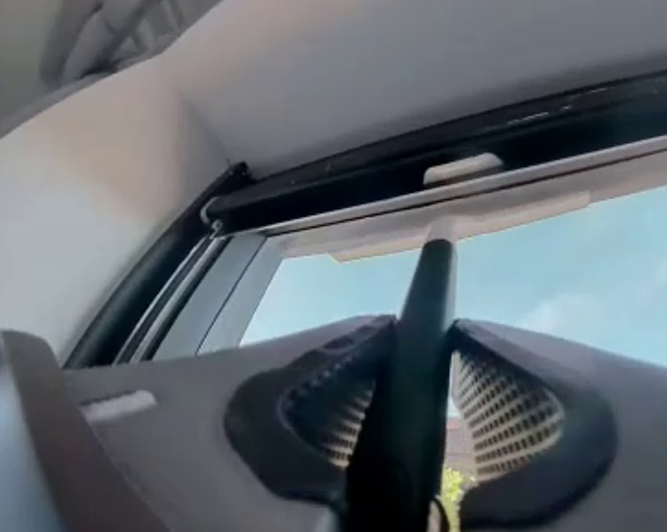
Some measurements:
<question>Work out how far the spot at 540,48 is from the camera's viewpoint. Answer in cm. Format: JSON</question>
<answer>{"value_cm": 19.8}</answer>
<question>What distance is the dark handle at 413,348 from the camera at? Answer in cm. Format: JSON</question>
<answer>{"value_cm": 10.6}</answer>
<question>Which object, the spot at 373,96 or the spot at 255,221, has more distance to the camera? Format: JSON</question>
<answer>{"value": "spot at 255,221"}</answer>
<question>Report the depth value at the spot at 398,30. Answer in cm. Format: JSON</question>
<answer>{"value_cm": 25.0}</answer>
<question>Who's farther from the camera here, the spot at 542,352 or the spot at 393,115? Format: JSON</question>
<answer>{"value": "spot at 393,115"}</answer>
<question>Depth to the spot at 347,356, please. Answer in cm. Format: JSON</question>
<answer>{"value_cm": 8.9}</answer>
